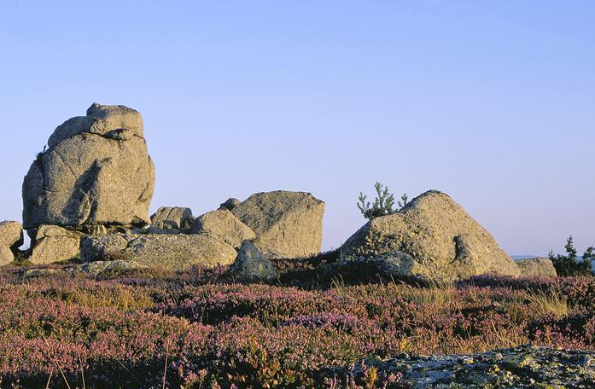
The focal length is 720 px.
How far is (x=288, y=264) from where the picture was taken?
2482 cm

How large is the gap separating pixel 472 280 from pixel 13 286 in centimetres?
1051

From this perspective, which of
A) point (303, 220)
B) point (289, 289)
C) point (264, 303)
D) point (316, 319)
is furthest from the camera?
point (303, 220)

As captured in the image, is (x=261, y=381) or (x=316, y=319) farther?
(x=316, y=319)

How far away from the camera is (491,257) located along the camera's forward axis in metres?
22.0

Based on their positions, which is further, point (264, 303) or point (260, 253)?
point (260, 253)

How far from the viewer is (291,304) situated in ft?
35.1

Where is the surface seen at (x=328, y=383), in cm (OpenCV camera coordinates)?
(22, 137, 515)

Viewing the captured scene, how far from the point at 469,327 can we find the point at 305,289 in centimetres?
789

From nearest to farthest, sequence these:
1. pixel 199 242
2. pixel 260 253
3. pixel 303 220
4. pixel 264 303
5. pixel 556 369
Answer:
pixel 556 369, pixel 264 303, pixel 260 253, pixel 199 242, pixel 303 220

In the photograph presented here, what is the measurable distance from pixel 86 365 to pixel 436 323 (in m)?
4.52

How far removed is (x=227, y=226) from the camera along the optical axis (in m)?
43.2

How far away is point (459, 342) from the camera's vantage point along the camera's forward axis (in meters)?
7.84

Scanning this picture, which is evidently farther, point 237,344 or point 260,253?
point 260,253

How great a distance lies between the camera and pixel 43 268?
83.8ft

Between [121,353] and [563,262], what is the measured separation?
22.4m

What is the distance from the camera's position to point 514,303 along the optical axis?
38.0 feet

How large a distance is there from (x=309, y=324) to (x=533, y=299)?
5.05 meters

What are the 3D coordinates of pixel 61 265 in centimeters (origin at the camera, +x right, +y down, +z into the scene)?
(-977, 296, 2967)

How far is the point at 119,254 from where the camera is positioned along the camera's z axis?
2957cm

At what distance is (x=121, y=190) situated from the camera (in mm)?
48368

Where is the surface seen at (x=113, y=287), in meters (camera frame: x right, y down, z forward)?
(-3.74, 1.90, 14.56)

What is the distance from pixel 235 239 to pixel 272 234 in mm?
2664
